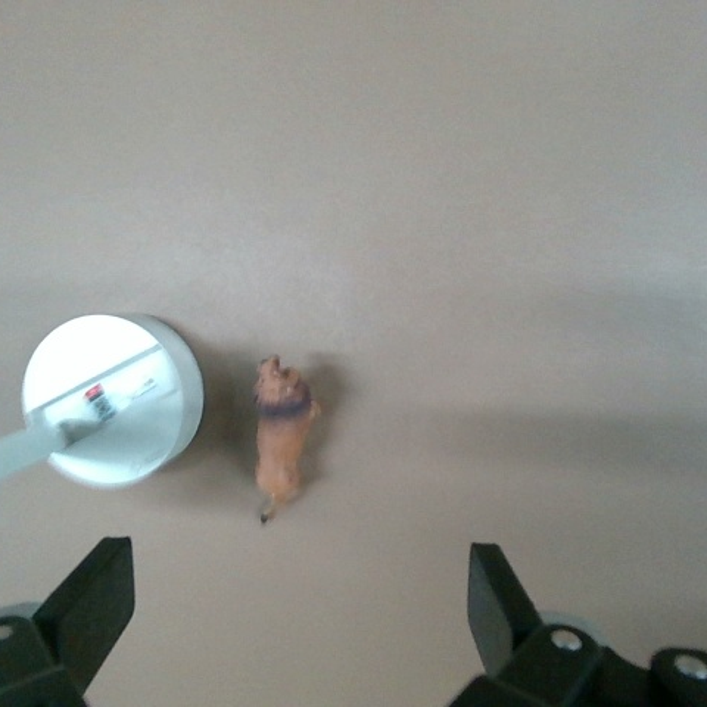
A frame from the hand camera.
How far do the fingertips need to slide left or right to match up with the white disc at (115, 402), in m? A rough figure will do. left: 0.14
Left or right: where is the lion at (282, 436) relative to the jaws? left
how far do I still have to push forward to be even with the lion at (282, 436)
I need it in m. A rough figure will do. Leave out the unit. 0.18
